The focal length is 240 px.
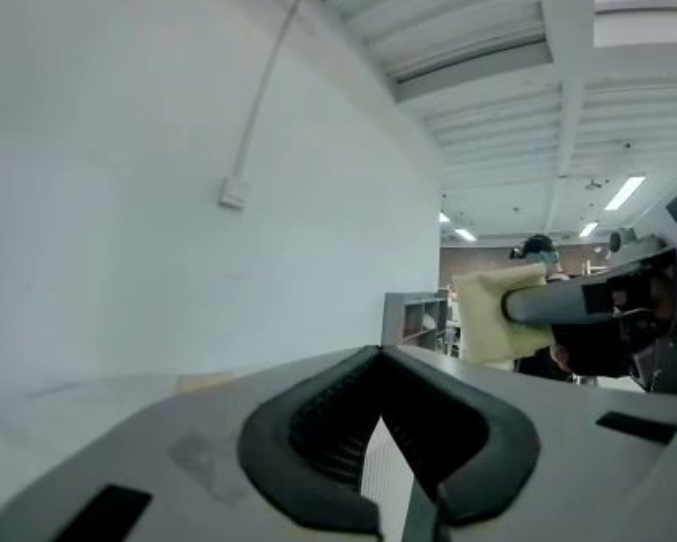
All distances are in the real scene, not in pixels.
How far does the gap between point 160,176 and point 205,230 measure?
7.98 inches

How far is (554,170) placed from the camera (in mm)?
2074

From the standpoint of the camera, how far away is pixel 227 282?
2.544 feet

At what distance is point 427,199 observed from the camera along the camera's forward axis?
1934 millimetres

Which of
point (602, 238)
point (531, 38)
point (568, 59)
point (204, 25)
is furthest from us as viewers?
point (602, 238)

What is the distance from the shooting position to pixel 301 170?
0.953 metres

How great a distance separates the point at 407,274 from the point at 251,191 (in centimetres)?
123.6

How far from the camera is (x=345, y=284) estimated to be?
1.210 metres

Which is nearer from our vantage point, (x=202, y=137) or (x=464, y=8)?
(x=202, y=137)

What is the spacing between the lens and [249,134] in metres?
0.763

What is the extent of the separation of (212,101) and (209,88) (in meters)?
0.047

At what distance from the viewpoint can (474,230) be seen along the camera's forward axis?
420.8 centimetres

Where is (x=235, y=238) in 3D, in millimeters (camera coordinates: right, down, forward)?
(-339, -99, 782)

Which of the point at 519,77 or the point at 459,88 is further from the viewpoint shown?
the point at 459,88

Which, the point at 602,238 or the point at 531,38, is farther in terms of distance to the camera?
the point at 602,238

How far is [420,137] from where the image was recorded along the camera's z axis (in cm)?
181.5

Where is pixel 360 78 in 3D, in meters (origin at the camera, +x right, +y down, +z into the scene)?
(0.100, -1.119, 1.166)

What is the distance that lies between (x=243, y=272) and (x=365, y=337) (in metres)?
0.791

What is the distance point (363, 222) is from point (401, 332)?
0.674 metres

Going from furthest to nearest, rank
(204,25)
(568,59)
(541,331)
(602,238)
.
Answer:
(602,238), (568,59), (204,25), (541,331)

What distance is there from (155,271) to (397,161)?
1.497 meters

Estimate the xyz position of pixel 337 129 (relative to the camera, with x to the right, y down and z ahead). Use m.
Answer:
(-0.018, -0.689, 1.078)

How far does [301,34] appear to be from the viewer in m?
0.827
